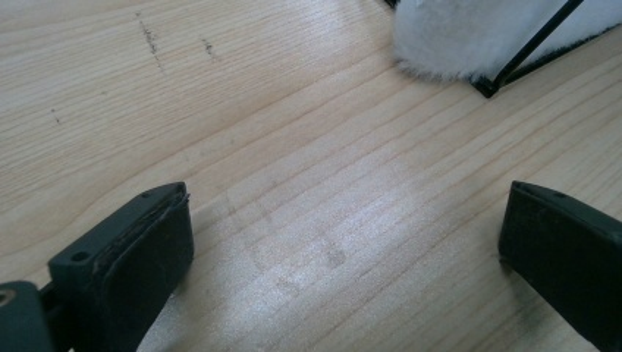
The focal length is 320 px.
**Question:** What depth would a depth sensor at the camera report for the spot at pixel (311, 210)? Reply in plain English.
**Answer:** About 109mm.

**Question:** What is the depth value of the spot at pixel (31, 317)? Reply in plain English.
**Answer:** Approximately 47mm.

**Question:** How much distance separates the camera from the spot at pixel (126, 195)? Reply in plain English.
**Answer:** Depth: 111mm.

**Question:** Check whether the spot at pixel (75, 250) lies at a greater depth than the spot at pixel (219, 251).
**Answer:** no

**Question:** Does the spot at pixel (156, 251) sit beyond the 50mm mark from the camera?
**Answer:** yes

